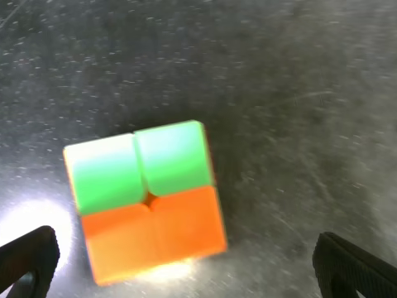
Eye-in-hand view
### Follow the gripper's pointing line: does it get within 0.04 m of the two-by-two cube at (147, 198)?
yes

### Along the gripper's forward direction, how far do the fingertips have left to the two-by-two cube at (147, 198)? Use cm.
0.5 cm

